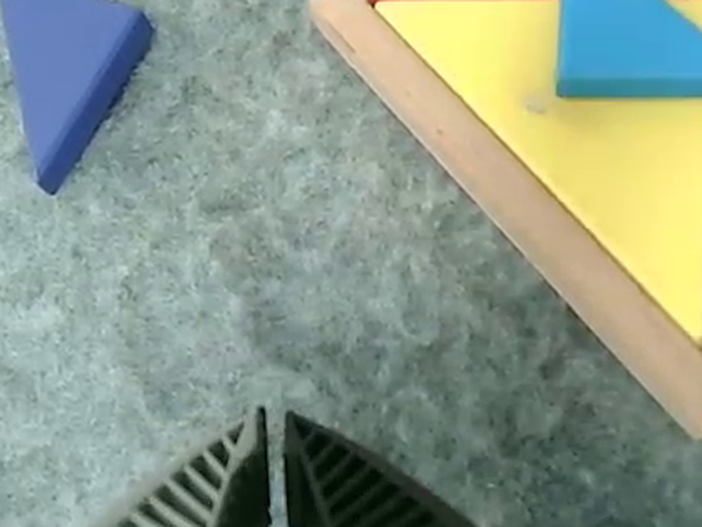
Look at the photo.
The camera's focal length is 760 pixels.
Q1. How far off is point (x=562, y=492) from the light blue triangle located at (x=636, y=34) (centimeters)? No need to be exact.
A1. 9 cm

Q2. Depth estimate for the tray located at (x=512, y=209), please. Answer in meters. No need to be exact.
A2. 0.16 m

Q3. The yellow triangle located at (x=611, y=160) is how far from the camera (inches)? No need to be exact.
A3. 6 in

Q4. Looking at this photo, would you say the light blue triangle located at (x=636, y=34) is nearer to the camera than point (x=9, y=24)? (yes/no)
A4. Yes

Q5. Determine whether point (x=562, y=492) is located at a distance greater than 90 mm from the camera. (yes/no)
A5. Yes

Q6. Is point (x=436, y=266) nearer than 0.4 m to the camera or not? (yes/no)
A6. Yes

